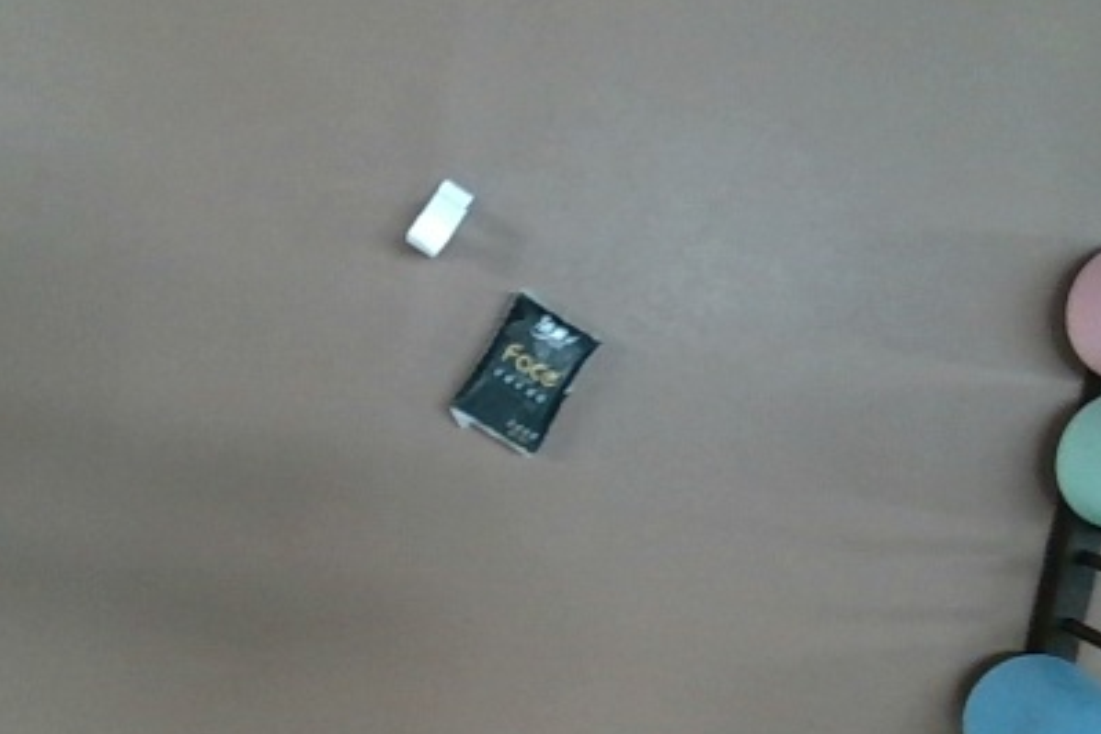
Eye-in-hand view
For a two-finger grasp, how wide is the black printed packet (centimeters)? No need to be exact. -> 5 cm
What's the distance to the black printed packet from the camera position (centimeters)? No need to be exact. -> 58 cm
How long do you think the black printed packet is (centimeters)? No need to be exact. -> 7 cm
